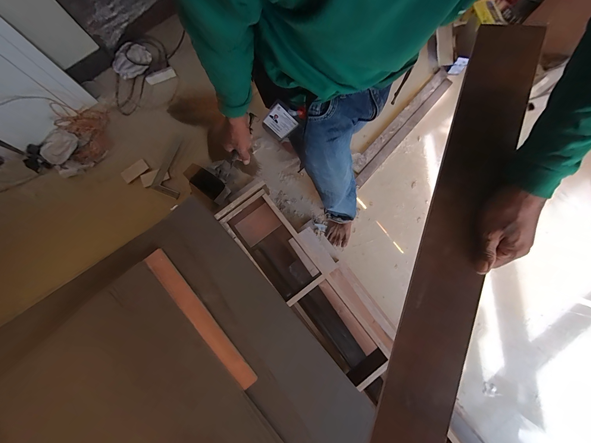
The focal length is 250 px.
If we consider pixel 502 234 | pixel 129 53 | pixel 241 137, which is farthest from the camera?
pixel 129 53

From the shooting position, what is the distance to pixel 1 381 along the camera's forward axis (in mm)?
769

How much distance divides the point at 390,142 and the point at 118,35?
1.37 metres

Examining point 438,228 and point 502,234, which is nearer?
point 502,234

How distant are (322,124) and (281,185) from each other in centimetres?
72.2

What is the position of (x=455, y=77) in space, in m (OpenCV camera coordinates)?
(0.798, -0.722, 1.254)

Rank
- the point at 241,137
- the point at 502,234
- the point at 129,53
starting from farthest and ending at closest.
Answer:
the point at 129,53
the point at 241,137
the point at 502,234

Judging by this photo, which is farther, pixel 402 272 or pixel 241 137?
pixel 402 272

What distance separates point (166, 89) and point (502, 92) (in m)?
1.38

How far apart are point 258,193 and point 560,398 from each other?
1577mm

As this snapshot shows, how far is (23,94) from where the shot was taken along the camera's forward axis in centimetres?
107.1

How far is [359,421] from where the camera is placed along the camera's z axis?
0.83 meters

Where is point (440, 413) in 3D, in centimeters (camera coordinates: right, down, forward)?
(21.6, 28.7, 37.5)

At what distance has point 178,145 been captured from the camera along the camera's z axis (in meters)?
1.25

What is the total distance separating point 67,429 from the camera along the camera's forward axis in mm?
828

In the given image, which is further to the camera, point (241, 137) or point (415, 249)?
point (415, 249)

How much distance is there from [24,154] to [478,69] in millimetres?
1809

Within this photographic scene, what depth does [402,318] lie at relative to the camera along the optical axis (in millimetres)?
416

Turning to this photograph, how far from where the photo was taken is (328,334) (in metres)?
1.07

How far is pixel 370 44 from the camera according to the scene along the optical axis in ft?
0.92

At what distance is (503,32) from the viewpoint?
43.5 centimetres

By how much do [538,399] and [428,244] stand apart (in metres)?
1.29

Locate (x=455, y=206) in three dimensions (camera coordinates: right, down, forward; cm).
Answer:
(26.6, -2.5, 41.8)
